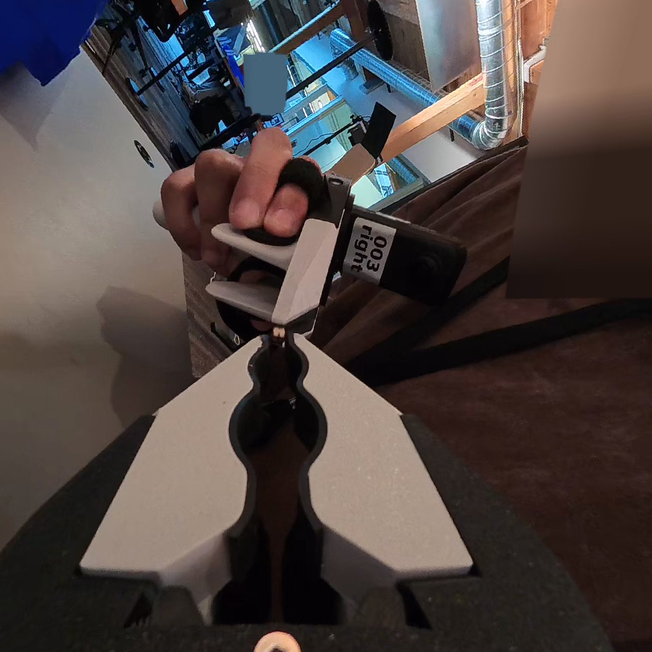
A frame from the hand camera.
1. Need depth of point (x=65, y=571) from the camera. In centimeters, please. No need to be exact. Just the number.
5
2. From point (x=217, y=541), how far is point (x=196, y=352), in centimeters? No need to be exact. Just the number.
31
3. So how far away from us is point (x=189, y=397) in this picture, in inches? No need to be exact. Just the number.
4
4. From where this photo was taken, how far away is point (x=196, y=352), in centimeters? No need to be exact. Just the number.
35
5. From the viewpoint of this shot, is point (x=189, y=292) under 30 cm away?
No
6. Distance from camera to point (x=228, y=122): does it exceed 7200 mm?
No
